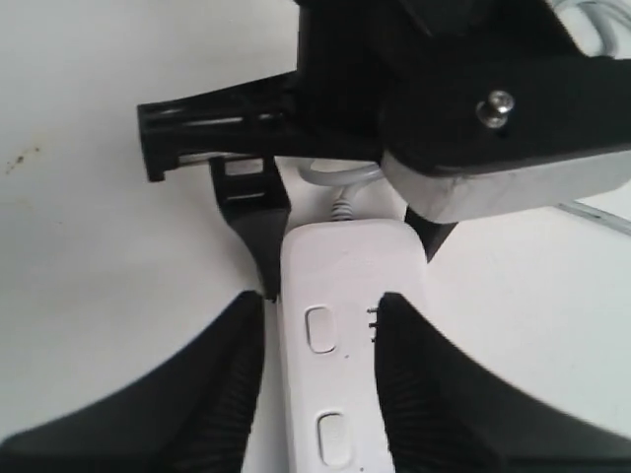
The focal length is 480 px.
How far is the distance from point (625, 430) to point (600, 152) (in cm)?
20.1

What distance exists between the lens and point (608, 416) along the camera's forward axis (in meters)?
0.244

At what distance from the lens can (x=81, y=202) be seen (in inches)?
9.90

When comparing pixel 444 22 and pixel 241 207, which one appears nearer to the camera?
pixel 444 22

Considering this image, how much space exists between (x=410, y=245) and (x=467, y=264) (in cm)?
4.8

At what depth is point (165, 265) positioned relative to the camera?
0.244 m

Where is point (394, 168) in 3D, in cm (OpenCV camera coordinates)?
(1.8, -1.1, 11.0)

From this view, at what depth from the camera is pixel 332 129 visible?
0.165 metres

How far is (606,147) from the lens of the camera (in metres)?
0.109

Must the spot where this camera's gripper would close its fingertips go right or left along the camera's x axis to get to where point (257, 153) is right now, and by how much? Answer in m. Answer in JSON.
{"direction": "left", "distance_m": 0.021}

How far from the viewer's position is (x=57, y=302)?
23.2 centimetres

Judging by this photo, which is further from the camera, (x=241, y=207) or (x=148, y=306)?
(x=148, y=306)

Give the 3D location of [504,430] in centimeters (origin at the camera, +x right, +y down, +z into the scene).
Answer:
(2.3, 2.6, 6.1)

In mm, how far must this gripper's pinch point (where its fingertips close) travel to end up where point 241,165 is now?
82

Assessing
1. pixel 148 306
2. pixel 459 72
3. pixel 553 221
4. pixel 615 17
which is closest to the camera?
pixel 459 72

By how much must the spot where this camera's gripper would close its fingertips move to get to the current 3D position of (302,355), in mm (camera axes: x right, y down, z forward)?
(-7, 26, 89)

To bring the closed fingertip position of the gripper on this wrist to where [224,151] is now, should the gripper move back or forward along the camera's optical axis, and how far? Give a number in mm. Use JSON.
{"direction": "forward", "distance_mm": 49}

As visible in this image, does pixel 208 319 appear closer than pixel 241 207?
No

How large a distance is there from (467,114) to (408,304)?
4.3cm

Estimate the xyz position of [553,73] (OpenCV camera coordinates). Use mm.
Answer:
(54, -33, 112)

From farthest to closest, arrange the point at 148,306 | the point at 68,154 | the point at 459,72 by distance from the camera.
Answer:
the point at 68,154 > the point at 148,306 > the point at 459,72

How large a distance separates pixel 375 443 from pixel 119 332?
0.126 metres

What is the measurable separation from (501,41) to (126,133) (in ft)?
0.680

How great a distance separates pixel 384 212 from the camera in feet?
0.889

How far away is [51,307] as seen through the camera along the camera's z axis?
0.231 meters

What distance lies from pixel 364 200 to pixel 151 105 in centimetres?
13.6

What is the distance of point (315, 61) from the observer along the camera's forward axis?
152 mm
